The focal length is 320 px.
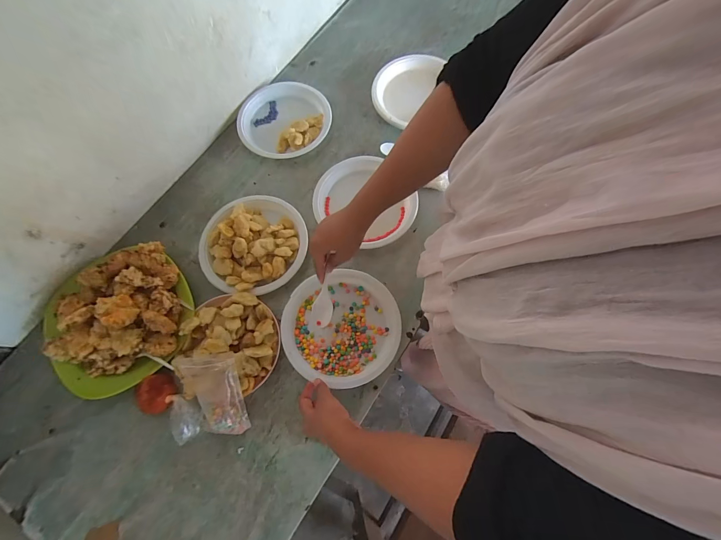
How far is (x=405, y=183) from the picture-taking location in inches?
17.02

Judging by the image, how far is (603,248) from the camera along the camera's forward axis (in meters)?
0.161

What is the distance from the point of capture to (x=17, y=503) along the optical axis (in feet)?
1.661

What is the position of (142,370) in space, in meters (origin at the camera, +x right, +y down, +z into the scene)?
(-0.374, 0.174, 0.550)

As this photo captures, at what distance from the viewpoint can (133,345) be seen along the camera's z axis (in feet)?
1.740

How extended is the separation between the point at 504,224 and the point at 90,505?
0.718 m

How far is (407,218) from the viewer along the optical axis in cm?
62.8

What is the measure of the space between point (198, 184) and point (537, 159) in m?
0.682

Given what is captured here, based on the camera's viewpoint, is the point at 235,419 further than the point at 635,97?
Yes

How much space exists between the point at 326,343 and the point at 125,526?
40.7 centimetres

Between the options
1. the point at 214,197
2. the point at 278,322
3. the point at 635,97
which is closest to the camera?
the point at 635,97

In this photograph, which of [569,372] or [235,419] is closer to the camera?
[569,372]

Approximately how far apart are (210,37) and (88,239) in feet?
1.422

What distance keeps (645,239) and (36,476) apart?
0.831 m

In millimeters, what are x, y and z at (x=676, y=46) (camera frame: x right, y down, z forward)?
(137, -97, 139)

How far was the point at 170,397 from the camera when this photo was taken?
533mm

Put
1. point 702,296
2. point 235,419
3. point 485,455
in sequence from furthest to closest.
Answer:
point 235,419, point 485,455, point 702,296

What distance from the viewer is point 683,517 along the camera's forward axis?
0.141 m

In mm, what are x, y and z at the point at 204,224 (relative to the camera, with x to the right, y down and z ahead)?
(-320, -95, 659)

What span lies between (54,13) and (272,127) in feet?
1.281

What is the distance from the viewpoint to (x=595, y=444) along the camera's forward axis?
0.178m

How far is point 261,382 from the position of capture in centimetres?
53.7

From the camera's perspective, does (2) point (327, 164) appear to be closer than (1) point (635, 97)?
No
